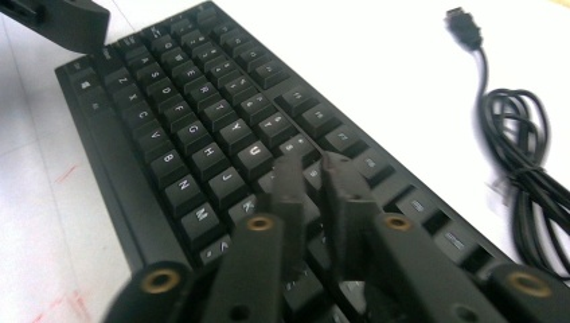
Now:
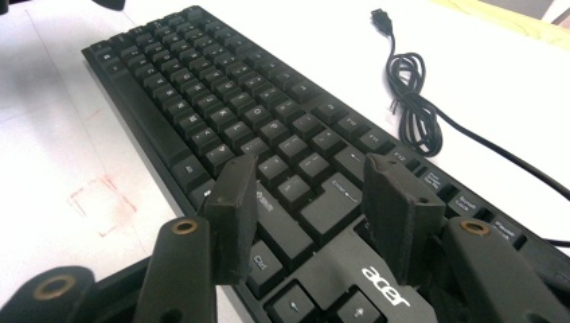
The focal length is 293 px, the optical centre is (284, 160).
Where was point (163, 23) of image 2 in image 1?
[163, 30]
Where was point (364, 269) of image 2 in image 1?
out of view
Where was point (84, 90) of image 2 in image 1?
[57, 131]
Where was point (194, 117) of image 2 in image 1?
[203, 211]
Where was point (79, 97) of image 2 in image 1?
[51, 142]
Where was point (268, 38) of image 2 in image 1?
[305, 50]
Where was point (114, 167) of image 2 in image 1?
[90, 275]
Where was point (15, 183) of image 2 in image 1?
out of view
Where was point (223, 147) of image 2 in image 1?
hidden
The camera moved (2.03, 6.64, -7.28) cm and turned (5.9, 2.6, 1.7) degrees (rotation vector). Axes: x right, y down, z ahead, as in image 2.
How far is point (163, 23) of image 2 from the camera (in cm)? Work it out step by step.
In image 1: (163, 30)
Lens distortion: small
With the camera's turn undone = (163, 30) rotated by (-5.9, -2.6, -1.7) degrees = (149, 66)
Shift in y = 66 - 23 = 43 px
Pixels from centre = 66 - 160 = -94 px
Depth = (focal length * move down - pixels from centre * move ahead) / shift = (293 * 6.64 - (-94) * (-7.28)) / 43 = (1945.52 - 684.32) / 43 = 1261.2 / 43 = 29.3 cm
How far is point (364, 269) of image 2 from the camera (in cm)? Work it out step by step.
In image 1: out of view, so can't triangulate
Depth ~ 13.4 cm
